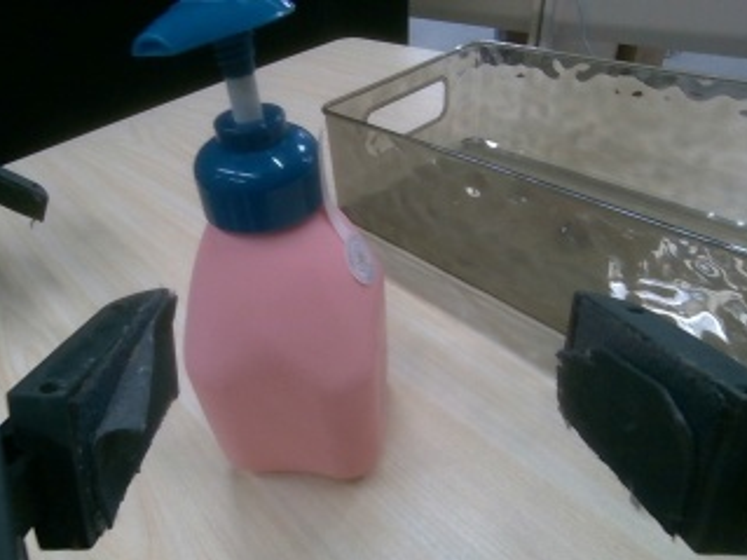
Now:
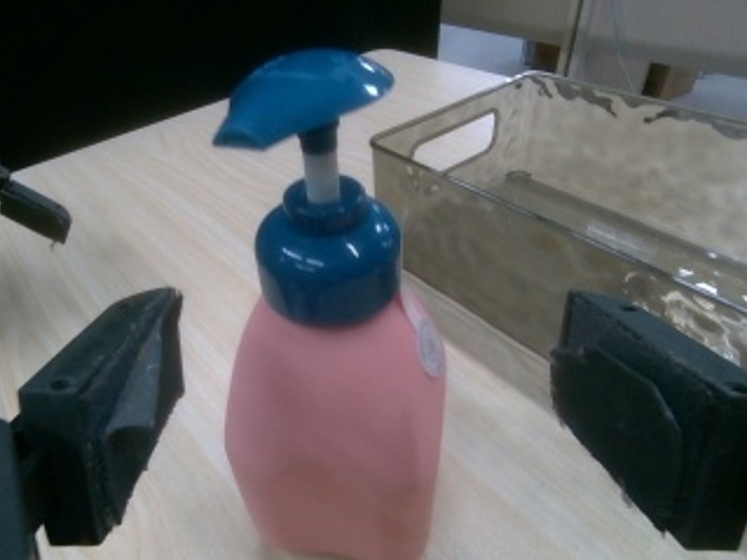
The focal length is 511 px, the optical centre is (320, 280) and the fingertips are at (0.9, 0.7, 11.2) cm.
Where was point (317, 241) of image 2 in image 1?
[246, 156]
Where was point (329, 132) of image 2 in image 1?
[246, 55]
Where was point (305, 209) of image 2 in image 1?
[232, 129]
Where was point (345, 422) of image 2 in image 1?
[284, 323]
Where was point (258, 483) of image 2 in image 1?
[216, 394]
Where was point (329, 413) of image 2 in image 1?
[268, 315]
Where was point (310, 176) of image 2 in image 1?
[234, 100]
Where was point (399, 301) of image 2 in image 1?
[325, 213]
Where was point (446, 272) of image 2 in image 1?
[402, 228]
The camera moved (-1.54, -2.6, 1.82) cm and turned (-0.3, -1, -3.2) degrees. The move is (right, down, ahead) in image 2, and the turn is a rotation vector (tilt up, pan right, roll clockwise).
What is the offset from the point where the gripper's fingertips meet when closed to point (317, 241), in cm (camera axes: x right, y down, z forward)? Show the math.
In image 1: (246, 156)
Lens distortion: small
With the camera's turn undone = (246, 156) rotated by (0.3, 1, 3.2) degrees = (262, 150)
Shift in y = 150 − 241 = -91 px
Pixels from centre = 150 − 280 = -130 px
Depth = (focal length × move down − pixels from centre × move ahead) / shift = (511 × (-2.6) − (-130) × 1.82) / (-91) = (-1328.6 − (-236.6)) / (-91) = -1092 / (-91) = 12.0 cm
Right of the camera = (x − centre x) × depth / focal length = (317 − 320) × 12.0 / 511 = -0.1 cm
Down from the camera = (y − centre y) × depth / focal length = (241 − 280) × 12.0 / 511 = -0.9 cm
Offset = (right, down, depth) − fingertips = (-0.1, -0.9, 12.0) − (0.9, 0.7, 11.2) = (-1.0, -1.6, 0.8) cm
Between the fingers? maybe
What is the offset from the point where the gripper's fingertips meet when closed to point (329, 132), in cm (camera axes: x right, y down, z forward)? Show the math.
In image 1: (246, 55)
Lens distortion: small
With the camera's turn undone = (246, 55) rotated by (0.3, 1, 3.2) degrees = (268, 49)
Shift in y = 49 − 132 = -83 px
Pixels from centre = 49 − 280 = -231 px
Depth = (focal length × move down − pixels from centre × move ahead) / shift = (511 × (-2.6) − (-231) × 1.82) / (-83) = (-1328.6 − (-420.42)) / (-83) = -908.18 / (-83) = 10.9 cm
Right of the camera = (x − centre x) × depth / focal length = (329 − 320) × 10.9 / 511 = 0.2 cm
Down from the camera = (y − centre y) × depth / focal length = (132 − 280) × 10.9 / 511 = -3.2 cm
Offset = (right, down, depth) − fingertips = (0.2, -3.2, 10.9) − (0.9, 0.7, 11.2) = (-0.7, -3.9, -0.3) cm
Between the fingers? no
